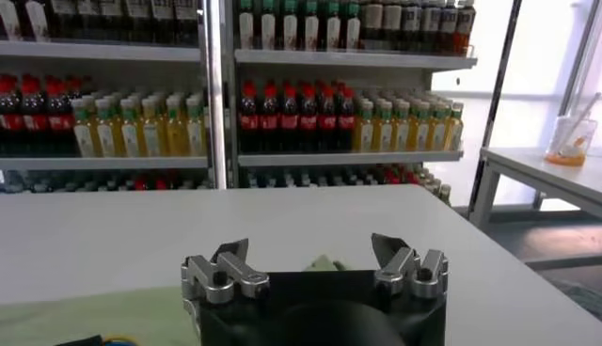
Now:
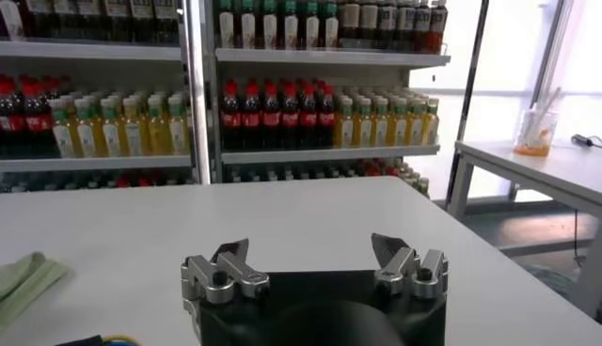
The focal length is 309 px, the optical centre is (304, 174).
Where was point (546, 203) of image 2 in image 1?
[573, 213]
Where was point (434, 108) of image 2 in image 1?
[458, 113]
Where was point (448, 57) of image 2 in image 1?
[474, 60]
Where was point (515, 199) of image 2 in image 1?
[541, 208]
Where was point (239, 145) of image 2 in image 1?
[256, 147]
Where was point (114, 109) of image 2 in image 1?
[133, 109]
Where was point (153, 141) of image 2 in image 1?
[171, 142]
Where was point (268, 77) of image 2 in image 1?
[287, 79]
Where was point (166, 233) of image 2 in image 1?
[179, 241]
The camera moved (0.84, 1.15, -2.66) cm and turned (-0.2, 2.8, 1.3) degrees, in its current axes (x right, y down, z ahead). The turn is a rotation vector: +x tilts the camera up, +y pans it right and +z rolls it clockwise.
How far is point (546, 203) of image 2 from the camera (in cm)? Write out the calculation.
In image 1: (573, 213)
Lens distortion: small
Corrected for the turn = (573, 213) rotated by (0.2, -2.8, -1.3) degrees = (548, 205)
Disparity in x = 548 - 546 = 2 px, too small to triangulate
Estimated depth: about 233.7 cm
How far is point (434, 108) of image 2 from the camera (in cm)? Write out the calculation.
In image 1: (458, 113)
Lens distortion: small
Corrected for the turn = (458, 113) rotated by (0.2, -2.8, -1.3) degrees = (438, 110)
Disparity in x = 438 - 434 = 4 px, too small to triangulate
Estimated depth: about 126.1 cm
